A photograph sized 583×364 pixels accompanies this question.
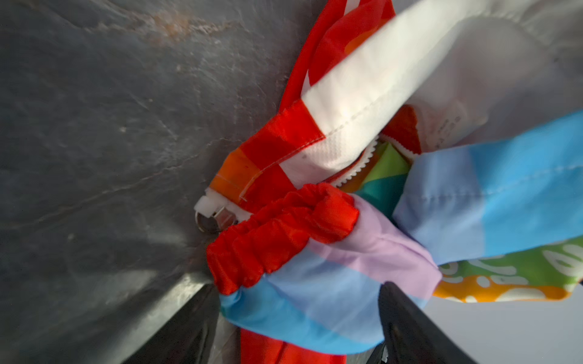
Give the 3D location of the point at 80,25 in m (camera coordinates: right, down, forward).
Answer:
(-0.072, -0.049, 0.069)

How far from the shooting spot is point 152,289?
0.093 metres

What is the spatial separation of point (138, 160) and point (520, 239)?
0.173 metres

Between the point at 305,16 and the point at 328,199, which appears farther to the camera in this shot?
the point at 305,16

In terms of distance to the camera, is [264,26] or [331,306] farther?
[264,26]

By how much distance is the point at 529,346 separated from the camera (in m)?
0.519

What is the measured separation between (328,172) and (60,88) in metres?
0.113

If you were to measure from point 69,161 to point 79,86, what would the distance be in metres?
0.024

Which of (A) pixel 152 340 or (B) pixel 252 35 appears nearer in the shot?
(A) pixel 152 340

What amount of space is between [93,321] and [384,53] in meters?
0.146

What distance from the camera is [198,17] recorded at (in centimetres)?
9.6

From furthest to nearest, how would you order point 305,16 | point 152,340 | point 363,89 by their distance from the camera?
1. point 305,16
2. point 363,89
3. point 152,340

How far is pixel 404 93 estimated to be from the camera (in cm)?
9.1

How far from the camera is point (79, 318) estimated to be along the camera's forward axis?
2.98 inches

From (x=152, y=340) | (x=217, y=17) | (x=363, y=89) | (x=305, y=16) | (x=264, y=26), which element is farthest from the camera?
(x=305, y=16)

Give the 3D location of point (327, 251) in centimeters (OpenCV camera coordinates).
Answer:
(1.5, 3.1, 9.5)

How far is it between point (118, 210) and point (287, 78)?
11.9cm

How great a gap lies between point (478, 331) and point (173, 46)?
885mm

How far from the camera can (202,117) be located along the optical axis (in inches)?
4.02

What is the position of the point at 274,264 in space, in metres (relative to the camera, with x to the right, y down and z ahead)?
(-0.009, 0.037, 0.095)

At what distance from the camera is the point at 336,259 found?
3.74 inches

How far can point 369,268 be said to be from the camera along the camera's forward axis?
0.323ft

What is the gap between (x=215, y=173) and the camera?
110 mm
